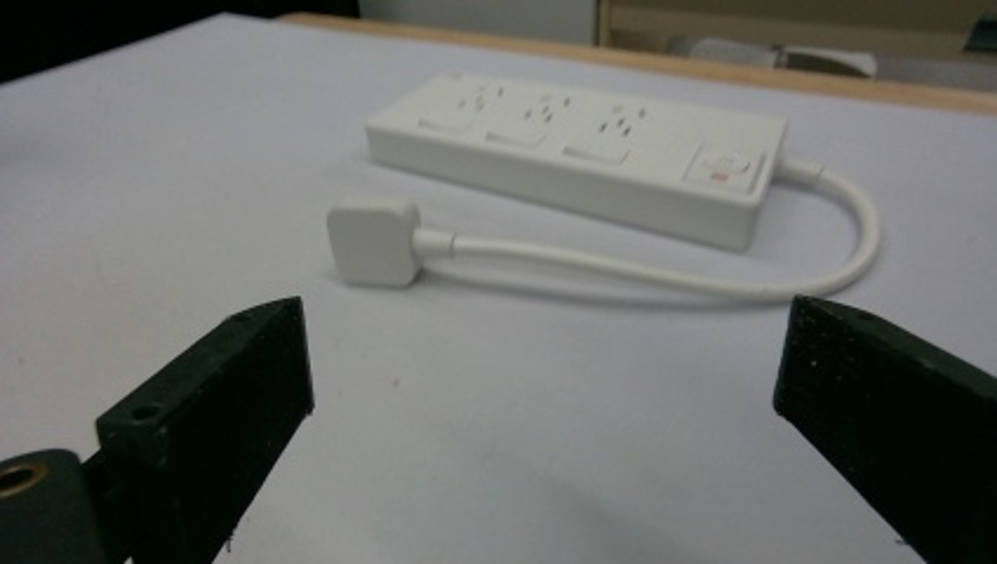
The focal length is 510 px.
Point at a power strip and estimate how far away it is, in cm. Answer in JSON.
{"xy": [659, 165], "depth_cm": 23.0}
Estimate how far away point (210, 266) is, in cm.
24.3
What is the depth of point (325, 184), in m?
0.29
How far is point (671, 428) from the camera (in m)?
0.16
